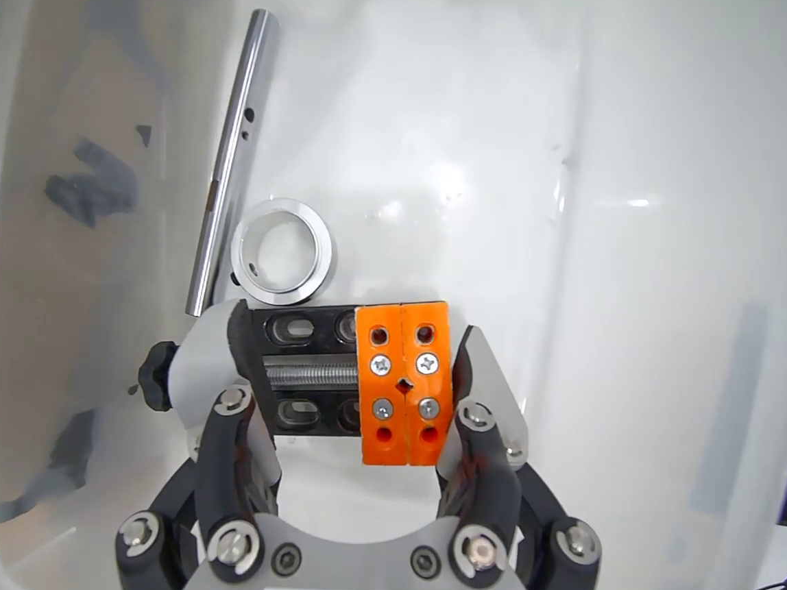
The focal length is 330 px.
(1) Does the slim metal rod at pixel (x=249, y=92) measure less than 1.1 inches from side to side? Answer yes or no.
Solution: Yes
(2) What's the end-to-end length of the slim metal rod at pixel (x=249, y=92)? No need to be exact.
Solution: 6 inches
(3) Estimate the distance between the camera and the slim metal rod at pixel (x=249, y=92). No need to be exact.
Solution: 6 inches
